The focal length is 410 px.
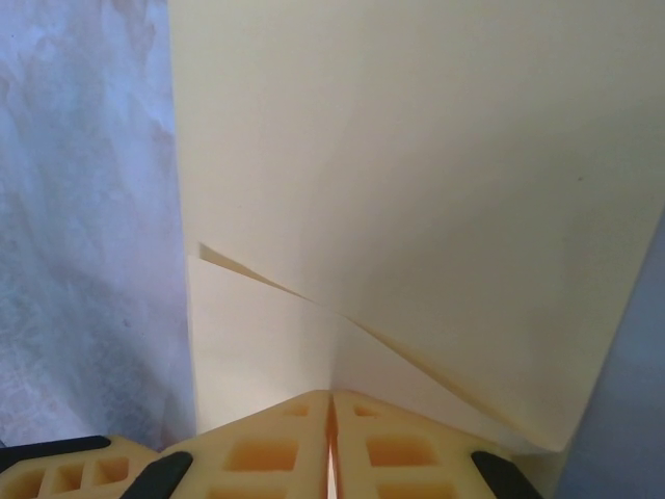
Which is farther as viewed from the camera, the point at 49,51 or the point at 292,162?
the point at 49,51

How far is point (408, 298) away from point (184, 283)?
0.07 meters

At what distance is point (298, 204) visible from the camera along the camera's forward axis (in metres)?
0.09

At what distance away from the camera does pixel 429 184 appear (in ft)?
0.22

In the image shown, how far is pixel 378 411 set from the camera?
78mm

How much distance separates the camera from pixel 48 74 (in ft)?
0.45

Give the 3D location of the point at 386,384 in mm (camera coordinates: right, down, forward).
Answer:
(11, 26, 82)

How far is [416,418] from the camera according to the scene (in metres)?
0.07

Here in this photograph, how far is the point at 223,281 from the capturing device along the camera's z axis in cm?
10.6

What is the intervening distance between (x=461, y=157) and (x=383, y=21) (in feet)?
0.08

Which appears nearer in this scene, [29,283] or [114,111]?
[114,111]

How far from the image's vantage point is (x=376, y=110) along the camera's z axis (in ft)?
0.23

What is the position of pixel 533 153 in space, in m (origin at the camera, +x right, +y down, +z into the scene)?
(0.028, -0.014, 0.057)

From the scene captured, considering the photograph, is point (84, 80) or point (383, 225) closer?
point (383, 225)

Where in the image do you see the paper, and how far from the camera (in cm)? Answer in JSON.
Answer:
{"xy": [416, 156], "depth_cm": 6.7}

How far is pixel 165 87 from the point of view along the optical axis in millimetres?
101

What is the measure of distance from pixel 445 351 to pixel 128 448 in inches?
4.88
